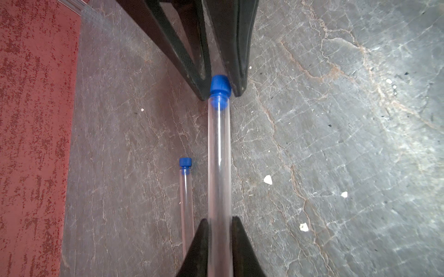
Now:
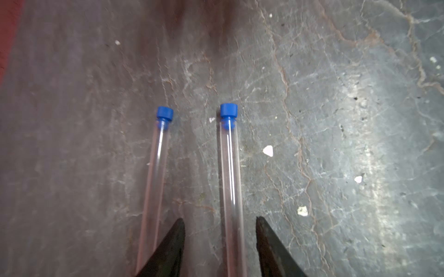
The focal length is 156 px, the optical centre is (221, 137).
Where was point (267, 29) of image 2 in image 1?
[249, 79]
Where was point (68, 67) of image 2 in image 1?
[111, 134]
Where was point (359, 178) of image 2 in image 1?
[345, 193]
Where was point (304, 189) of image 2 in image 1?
[302, 208]
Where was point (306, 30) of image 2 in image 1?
[280, 74]
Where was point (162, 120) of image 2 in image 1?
[184, 168]
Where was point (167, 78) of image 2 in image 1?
[182, 132]
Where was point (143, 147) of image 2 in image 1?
[174, 189]
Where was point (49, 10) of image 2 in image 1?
[92, 93]
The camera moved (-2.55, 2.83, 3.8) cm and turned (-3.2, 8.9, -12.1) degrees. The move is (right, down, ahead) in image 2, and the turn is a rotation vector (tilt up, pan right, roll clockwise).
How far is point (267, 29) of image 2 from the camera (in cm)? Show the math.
Match in image 1: (249, 79)
Lens distortion: small, but non-square pixels can throw off triangulation
Depth ≈ 15.3 cm
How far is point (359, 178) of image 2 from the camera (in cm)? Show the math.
Match in image 1: (345, 193)
Lens distortion: small
With the camera's turn undone = (345, 193) rotated by (3.2, -8.9, 12.1) degrees = (296, 198)
Disparity in x = 296 - 359 = -63 px
Pixels from centre = 296 - 221 = 75 px
Depth = (focal length · move right - pixels from centre · move ahead) / disparity = (156 · (-2.55) - 75 · 3.8) / (-63) = (-397.8 - 285) / (-63) = -682.8 / (-63) = 10.8 cm
